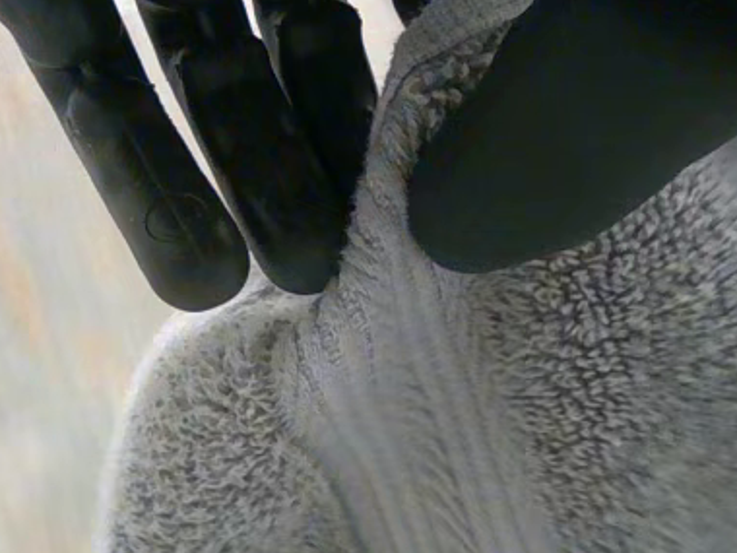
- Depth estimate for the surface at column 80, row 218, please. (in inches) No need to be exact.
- About 22 inches
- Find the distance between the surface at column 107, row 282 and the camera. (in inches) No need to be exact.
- About 22 inches
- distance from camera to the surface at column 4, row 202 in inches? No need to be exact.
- About 22 inches
